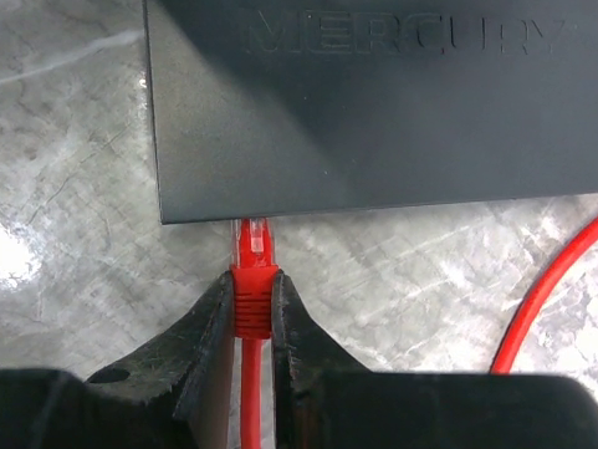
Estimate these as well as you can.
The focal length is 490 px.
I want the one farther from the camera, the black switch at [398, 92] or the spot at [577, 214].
the spot at [577, 214]
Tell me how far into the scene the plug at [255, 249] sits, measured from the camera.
roughly 14.2 cm
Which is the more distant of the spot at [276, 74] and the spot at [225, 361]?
the spot at [276, 74]
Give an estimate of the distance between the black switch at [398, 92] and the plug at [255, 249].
roughly 6.1 cm
